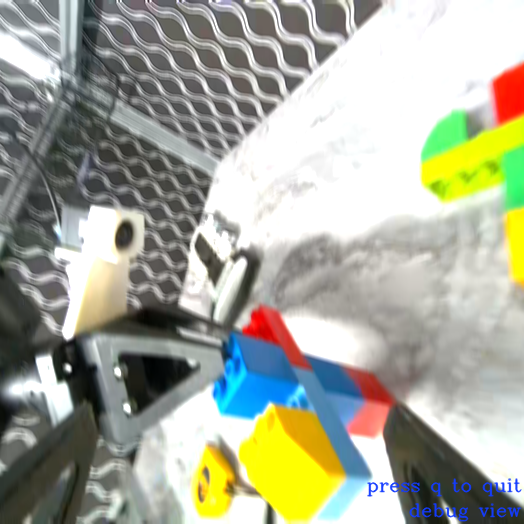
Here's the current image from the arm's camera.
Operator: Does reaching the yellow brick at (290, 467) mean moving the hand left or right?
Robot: Right, judging by the image.
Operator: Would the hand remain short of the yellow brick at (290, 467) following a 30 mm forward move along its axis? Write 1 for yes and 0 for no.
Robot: 0
